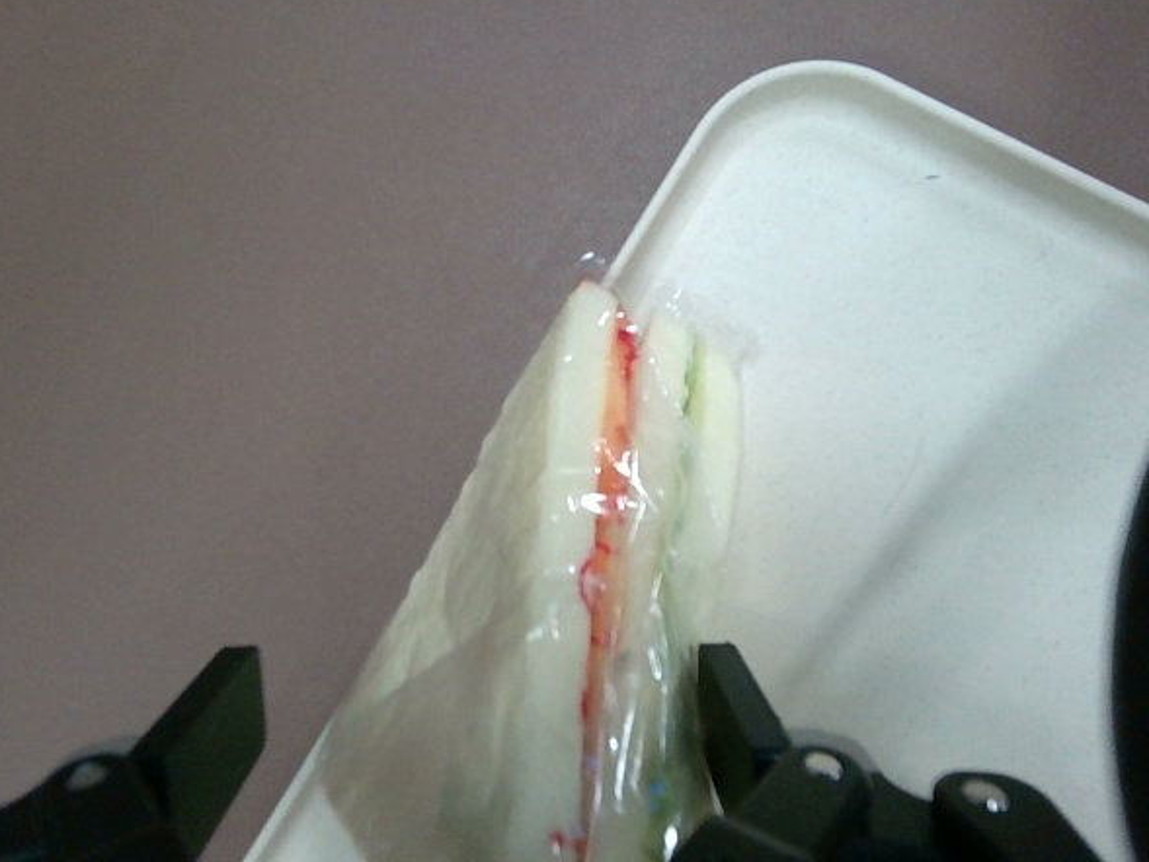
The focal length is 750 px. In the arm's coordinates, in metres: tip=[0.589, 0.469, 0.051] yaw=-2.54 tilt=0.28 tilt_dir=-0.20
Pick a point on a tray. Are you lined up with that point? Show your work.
Tray: pixel (925, 291)
Where the gripper would land: (486, 653)
Error right in the picture ≈ 0.104 m
Error up in the picture ≈ 0.080 m
Picture right, in the arm's axes = (cos(yaw), sin(yaw)) = (cos(-2.54), sin(-2.54)) = (-0.824, -0.566)
Picture up, in the arm's axes = (-sin(yaw), cos(yaw)) = (0.566, -0.824)
Move = error right × picture right + error up × picture up = 0.104 × (-0.824, -0.566) + 0.080 × (0.566, -0.824) = (-0.040, -0.125) m
Target = tip + move = (0.589, 0.469) + (-0.040, -0.125) = (0.549, 0.344) m
Distance to move = √((-0.040)² + (-0.125)²) = 0.131 m
Lined up (within 0.02 m)? 0.131 ≥ 0.02, so no
